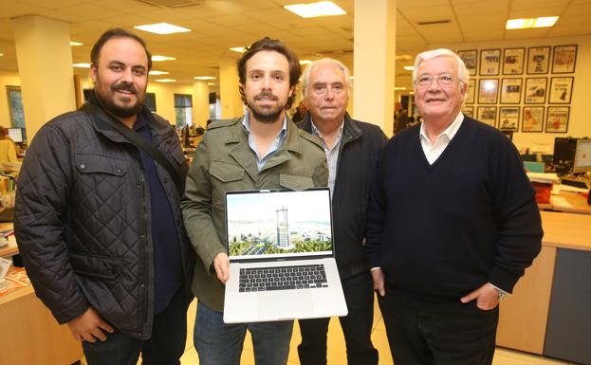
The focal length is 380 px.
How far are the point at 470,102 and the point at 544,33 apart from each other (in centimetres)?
175

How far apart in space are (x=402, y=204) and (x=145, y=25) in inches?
251

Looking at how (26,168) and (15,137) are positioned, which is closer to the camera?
(26,168)

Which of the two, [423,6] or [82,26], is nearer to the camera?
[423,6]

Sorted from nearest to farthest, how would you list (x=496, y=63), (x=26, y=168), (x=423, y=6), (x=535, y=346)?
1. (x=26, y=168)
2. (x=535, y=346)
3. (x=423, y=6)
4. (x=496, y=63)

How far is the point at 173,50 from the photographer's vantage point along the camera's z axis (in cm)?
898

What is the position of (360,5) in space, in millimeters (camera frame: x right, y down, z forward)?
(719, -1977, 4273)

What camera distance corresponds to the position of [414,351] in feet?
5.23

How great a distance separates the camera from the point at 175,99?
61.7ft

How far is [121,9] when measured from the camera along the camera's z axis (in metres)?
5.47

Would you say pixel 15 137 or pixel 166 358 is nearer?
pixel 166 358

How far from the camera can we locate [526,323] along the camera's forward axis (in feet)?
8.28

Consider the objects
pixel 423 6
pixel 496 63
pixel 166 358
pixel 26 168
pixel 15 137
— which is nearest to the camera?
pixel 26 168

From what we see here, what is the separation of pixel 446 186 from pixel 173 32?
22.5 feet

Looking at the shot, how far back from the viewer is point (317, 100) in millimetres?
1775

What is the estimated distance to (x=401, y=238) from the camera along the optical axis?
1479mm

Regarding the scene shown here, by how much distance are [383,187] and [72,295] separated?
119cm

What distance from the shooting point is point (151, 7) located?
536 centimetres

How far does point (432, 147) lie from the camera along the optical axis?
58.6 inches

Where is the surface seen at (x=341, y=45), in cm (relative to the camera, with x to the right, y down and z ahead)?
(102, -306, 860)

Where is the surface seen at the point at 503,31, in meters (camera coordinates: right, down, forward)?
(3.78, -2.74, 6.97)

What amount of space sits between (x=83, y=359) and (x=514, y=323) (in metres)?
2.83

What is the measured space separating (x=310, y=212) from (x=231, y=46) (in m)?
7.92
